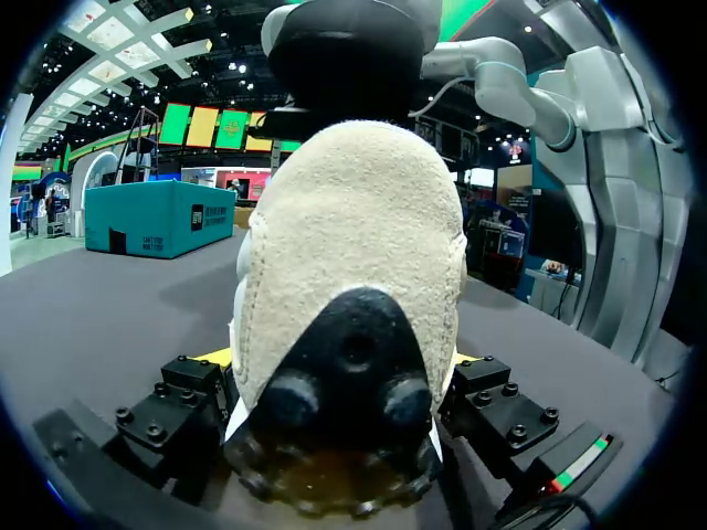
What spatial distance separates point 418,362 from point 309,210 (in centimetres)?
4.9

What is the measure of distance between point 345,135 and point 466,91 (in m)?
5.807

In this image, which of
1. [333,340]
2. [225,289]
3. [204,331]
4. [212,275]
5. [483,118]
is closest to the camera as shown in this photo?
[333,340]

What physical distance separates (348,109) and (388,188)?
0.267 ft

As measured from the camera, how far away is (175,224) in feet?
1.087

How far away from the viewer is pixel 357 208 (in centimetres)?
6.0

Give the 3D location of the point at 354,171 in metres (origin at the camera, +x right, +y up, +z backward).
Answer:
(0.002, 0.025, -0.061)

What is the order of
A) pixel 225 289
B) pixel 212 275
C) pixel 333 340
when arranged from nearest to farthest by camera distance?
1. pixel 333 340
2. pixel 225 289
3. pixel 212 275

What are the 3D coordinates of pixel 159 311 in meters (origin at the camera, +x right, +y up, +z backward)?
(-0.175, -0.044, -0.165)

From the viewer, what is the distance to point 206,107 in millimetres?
3811

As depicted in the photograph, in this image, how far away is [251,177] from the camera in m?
4.384

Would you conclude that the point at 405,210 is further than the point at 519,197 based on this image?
No

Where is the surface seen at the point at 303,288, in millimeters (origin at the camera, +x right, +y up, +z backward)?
(-11, -6, -57)

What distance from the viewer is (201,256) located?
0.386 meters

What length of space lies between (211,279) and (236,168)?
500.2 cm

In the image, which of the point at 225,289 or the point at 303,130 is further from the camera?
the point at 225,289

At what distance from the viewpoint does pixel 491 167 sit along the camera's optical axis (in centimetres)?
399.7

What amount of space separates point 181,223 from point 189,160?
547.0cm

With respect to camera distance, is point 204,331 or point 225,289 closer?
point 204,331

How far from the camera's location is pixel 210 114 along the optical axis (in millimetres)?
3902

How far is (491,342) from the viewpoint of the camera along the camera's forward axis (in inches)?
7.33

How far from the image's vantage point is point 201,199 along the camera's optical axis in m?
0.423

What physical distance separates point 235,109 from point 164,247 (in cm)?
559.0
